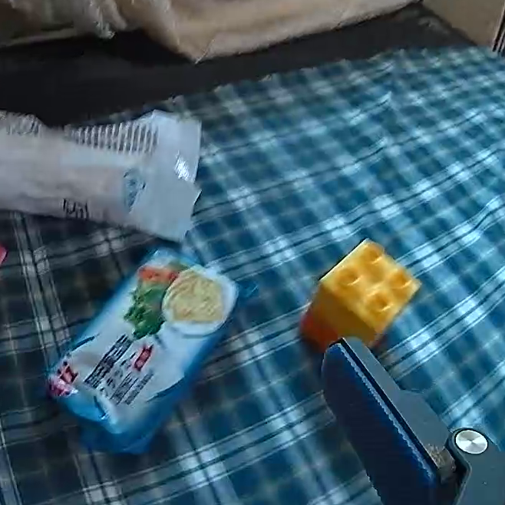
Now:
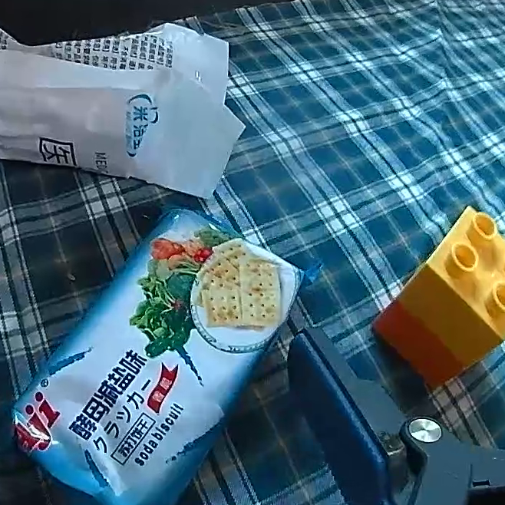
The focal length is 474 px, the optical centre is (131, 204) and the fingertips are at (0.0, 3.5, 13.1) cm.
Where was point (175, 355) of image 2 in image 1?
[152, 338]
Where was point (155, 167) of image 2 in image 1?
[144, 220]
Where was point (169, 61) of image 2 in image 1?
[154, 143]
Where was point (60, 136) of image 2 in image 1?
[78, 198]
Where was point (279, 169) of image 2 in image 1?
[237, 218]
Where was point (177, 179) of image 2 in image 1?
[159, 228]
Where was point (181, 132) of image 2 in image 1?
[162, 195]
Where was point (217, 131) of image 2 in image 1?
[188, 195]
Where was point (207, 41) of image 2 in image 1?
[185, 124]
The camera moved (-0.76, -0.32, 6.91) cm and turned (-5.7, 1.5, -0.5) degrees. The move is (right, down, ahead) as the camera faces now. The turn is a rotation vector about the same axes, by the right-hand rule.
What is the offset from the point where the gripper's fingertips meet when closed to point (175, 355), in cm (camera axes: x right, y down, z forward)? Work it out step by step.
Match in image 1: (152, 338)
Lens distortion: small
With the camera's turn undone = (152, 338) rotated by (5.7, -1.5, 0.5) degrees = (138, 288)
Disparity in y = 288 - 355 = -67 px
Pixels from centre = 288 - 204 = 84 px
Depth = (focal length * move down - pixels from centre * move ahead) / disparity = (474 * (-0.32) - 84 * 6.91) / (-67) = (-151.68 - 580.44) / (-67) = -732.12 / (-67) = 10.9 cm
Right of the camera ~ 1.1 cm
Down from the camera ~ 3.6 cm
From the fingertips = (right, down, depth) - fingertips = (1.1, 3.6, 10.9) - (0.0, 3.5, 13.1) = (1.1, 0.1, -2.2) cm
Between the fingers? yes
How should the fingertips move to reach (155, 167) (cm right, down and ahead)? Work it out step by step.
Match in image 1: (144, 220)
Lens distortion: small
With the camera's turn undone = (144, 220) rotated by (5.7, -1.5, 0.5) degrees = (132, 173)
Disparity in x = 132 - 155 = -23 px
Pixels from centre = 132 - 131 = 1 px
Depth = (focal length * move right - pixels from centre * move ahead) / disparity = (474 * (-0.76) - 1 * 6.91) / (-23) = (-360.24 - 6.91) / (-23) = -367.15 / (-23) = 16.0 cm
Right of the camera = (x - centre x) * depth / focal length = (155 - 131) * 16.0 / 474 = 0.8 cm
Down from the camera = (y - centre y) * depth / focal length = (167 - 204) * 16.0 / 474 = -1.2 cm
From the fingertips = (right, down, depth) - fingertips = (0.8, -1.2, 16.0) - (0.0, 3.5, 13.1) = (0.8, -4.7, 2.9) cm
Between the fingers? no
